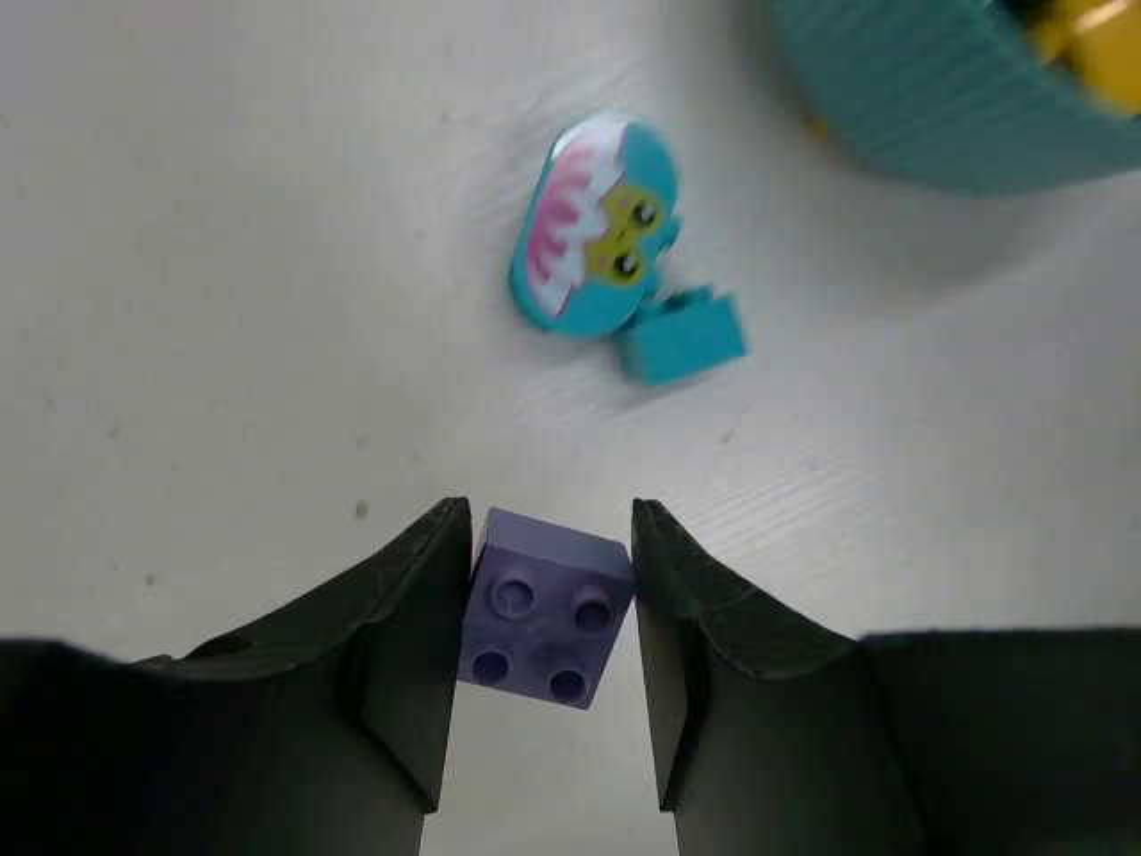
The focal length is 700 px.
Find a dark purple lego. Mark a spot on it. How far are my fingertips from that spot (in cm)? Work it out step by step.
Where the fingertips would meet: at (548, 514), depth: about 14.9 cm
Dark purple lego: at (553, 587), depth: about 13.0 cm
Ahead = object depth - fingertip depth = 13.0 - 14.9 = -1.9 cm
Right of the fingertips: about 0.2 cm
Down from the fingertips: about 1.2 cm
Straight-line distance = sqrt(ahead^2 + right^2 + down^2) = sqrt((-1.9)^2 + 0.2^2 + 1.2^2) = 2.3 cm
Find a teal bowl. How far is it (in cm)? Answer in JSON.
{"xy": [936, 90], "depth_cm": 16.3}
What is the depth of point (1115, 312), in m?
0.251
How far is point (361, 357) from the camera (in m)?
0.221
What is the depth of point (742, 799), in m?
0.061
